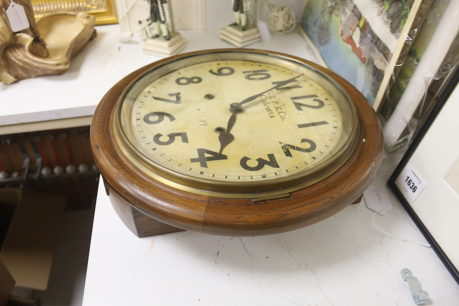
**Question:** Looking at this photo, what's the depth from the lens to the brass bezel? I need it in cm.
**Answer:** Depth: 55.5 cm.

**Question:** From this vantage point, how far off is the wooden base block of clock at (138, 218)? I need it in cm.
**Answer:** Roughly 64.6 cm from the viewpoint.

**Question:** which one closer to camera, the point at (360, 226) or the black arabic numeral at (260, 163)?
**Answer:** That would be the black arabic numeral at (260, 163).

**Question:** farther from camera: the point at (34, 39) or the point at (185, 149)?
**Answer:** The point at (34, 39), I'd say.

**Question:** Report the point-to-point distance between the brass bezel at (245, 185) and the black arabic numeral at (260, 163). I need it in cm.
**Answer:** That's roughly 6.0 cm.

